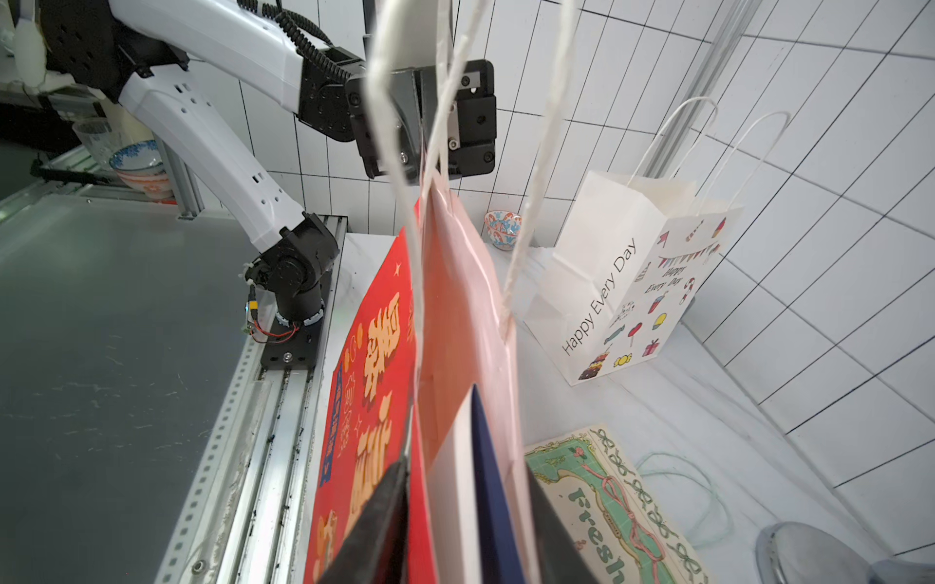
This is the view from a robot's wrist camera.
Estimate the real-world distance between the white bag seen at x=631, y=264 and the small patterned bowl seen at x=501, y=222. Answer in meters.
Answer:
0.403
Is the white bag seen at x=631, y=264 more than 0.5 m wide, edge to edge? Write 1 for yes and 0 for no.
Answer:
0
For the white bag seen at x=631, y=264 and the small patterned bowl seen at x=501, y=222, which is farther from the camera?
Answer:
small patterned bowl
